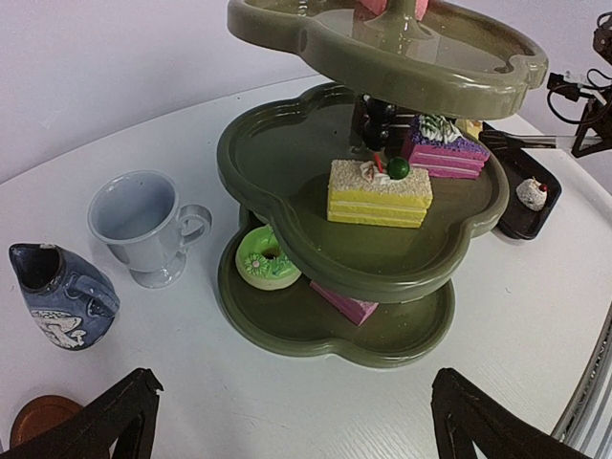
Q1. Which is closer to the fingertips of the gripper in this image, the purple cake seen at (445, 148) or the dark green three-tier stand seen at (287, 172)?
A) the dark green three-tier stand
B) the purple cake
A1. A) the dark green three-tier stand

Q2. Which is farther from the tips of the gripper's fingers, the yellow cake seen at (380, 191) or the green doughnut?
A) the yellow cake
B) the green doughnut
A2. B) the green doughnut

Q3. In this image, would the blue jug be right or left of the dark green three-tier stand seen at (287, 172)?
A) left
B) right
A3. A) left

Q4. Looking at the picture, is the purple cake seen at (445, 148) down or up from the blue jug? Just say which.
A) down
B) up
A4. B) up

